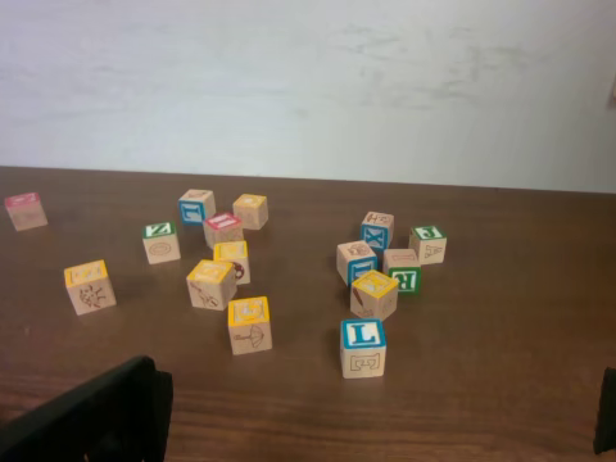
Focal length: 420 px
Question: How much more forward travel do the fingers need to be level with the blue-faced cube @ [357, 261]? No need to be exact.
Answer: 28 cm.

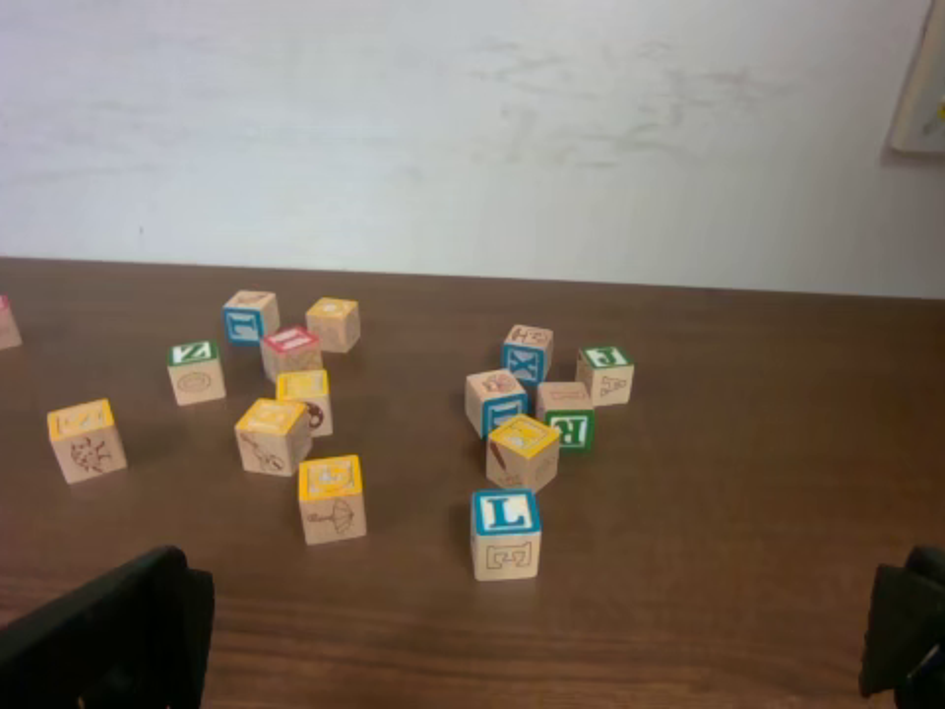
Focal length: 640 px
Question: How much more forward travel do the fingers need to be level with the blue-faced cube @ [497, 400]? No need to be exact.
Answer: 28 cm.

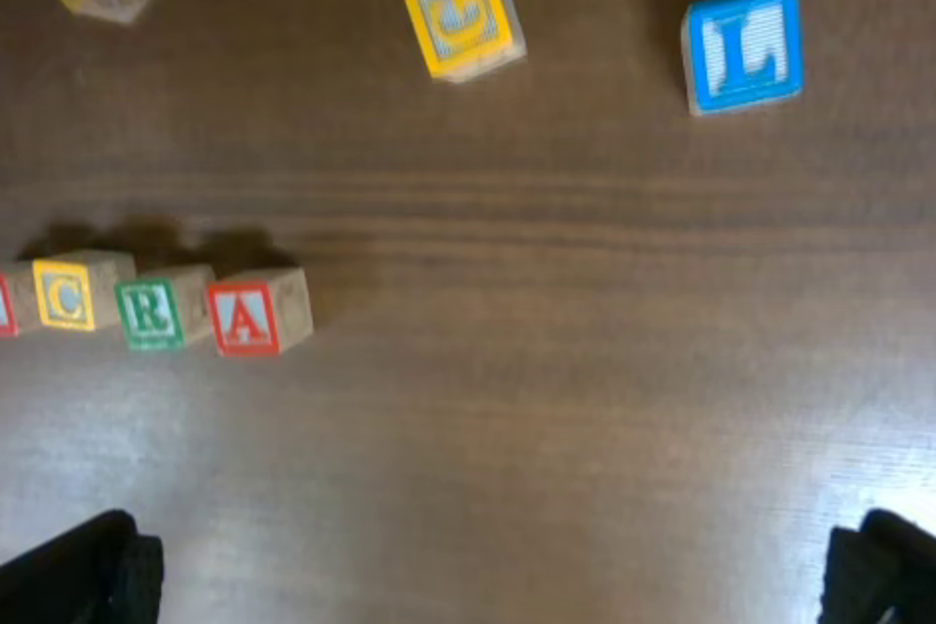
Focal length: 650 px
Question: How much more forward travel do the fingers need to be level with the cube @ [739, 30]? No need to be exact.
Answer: 14 cm.

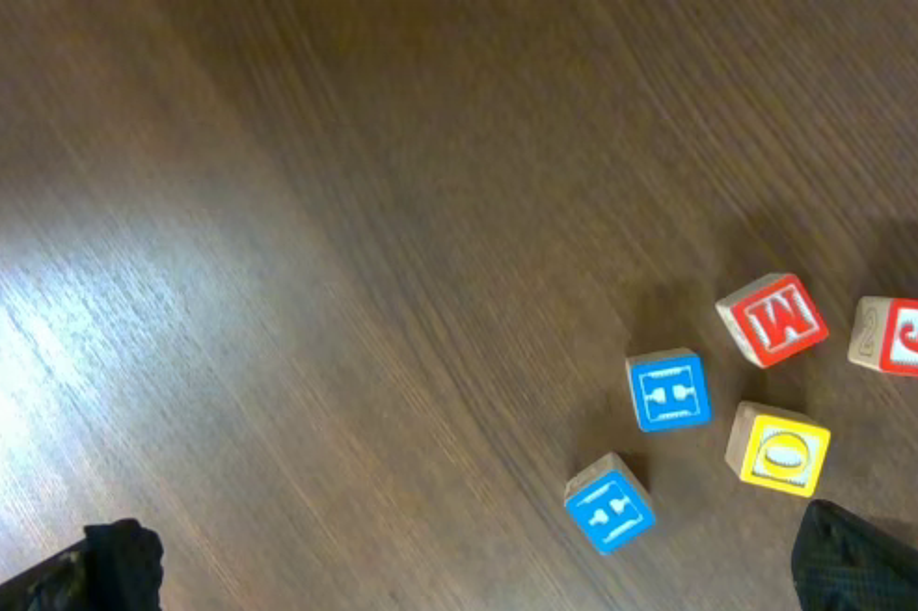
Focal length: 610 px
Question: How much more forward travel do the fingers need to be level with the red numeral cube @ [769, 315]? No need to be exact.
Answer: 16 cm.

